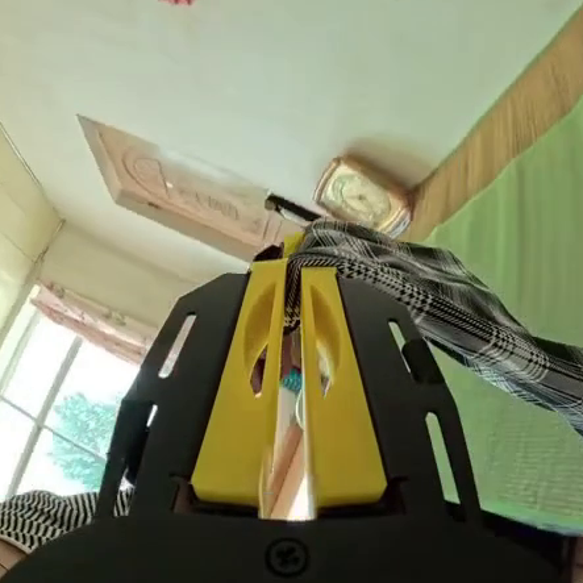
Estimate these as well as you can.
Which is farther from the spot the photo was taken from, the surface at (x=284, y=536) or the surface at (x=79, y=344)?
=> the surface at (x=79, y=344)
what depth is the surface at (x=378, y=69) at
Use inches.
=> approx. 38 inches
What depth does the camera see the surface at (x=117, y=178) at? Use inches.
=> approx. 91 inches
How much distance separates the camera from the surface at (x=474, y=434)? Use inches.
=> approx. 22 inches
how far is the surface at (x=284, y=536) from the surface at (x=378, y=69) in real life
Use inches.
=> approx. 47 inches
